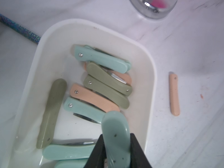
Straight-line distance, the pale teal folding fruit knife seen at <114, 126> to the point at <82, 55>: 0.128 m.
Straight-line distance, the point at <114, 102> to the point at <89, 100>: 0.046 m.
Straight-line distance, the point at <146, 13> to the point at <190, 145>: 0.339 m.
